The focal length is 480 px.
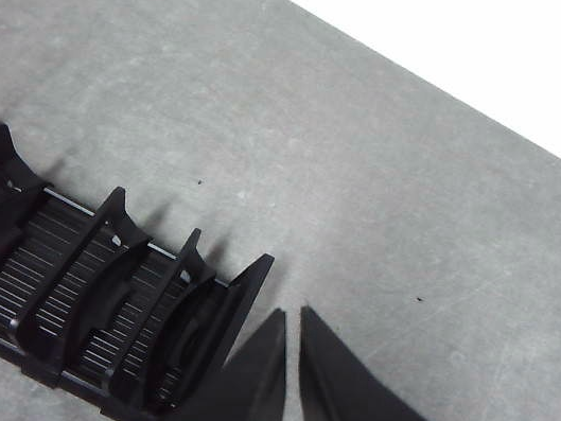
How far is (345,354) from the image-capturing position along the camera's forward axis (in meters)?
0.094

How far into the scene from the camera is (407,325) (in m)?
0.416

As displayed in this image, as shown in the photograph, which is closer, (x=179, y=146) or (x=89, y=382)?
(x=89, y=382)

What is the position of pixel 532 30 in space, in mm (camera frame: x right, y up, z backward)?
(270, 193, -508)

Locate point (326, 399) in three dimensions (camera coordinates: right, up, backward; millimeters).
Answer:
(8, -32, -81)

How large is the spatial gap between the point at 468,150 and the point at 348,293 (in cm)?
25.8

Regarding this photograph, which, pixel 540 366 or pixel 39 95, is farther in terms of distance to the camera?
pixel 540 366

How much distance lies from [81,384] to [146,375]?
1.54 inches

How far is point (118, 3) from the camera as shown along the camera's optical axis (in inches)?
19.13

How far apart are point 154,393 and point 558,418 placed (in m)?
0.351

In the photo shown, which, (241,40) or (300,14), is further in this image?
(300,14)

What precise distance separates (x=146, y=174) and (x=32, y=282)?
0.402ft

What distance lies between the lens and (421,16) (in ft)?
1.778

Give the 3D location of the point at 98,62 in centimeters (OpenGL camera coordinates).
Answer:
(-16.7, 13.6, -44.4)

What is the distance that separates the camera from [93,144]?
0.403m

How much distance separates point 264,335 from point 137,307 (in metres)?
0.264

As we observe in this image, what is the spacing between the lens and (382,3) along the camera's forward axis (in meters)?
0.548

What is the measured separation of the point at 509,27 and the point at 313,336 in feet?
1.732

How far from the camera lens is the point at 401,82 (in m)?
0.573

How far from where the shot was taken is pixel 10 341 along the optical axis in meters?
0.299

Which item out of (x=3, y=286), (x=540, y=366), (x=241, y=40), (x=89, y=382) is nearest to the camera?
(x=89, y=382)

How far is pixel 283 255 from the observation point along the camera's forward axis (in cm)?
41.1

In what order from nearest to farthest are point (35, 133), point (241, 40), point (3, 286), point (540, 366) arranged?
point (3, 286) < point (35, 133) < point (540, 366) < point (241, 40)
